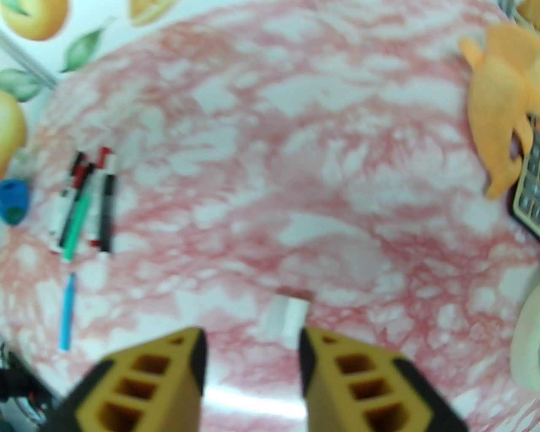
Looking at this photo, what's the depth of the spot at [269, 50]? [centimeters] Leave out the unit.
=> 33.1
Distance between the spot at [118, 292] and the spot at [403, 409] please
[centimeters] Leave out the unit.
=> 31.2
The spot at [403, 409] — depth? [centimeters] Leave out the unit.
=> 4.1
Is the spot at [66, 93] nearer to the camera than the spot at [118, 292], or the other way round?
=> spot at [118, 292]
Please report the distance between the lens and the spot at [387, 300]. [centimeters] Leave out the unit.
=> 19.6
